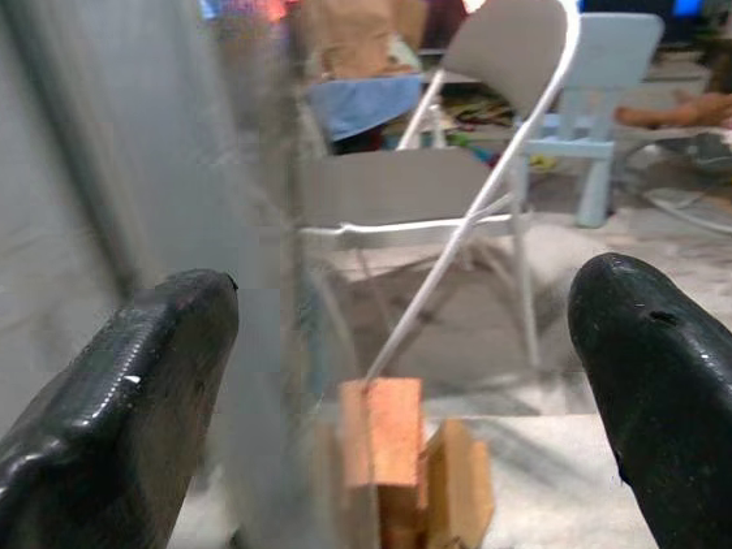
Prompt: How long would a straight line from the point at [496, 186] to the point at [627, 264] be, in cm? Digits only.
Response: 84.7

Prompt: Between the point at [598, 259] and the point at [138, 345], how far is it, in cm? Digits only.
Response: 8.0

Prompt: Which is further off, the point at [598, 259] or the point at [138, 345]?
Response: point at [598, 259]

Prompt: Depth of the point at [151, 402] from the viewer, in cm? Digits only.
Response: 6.7

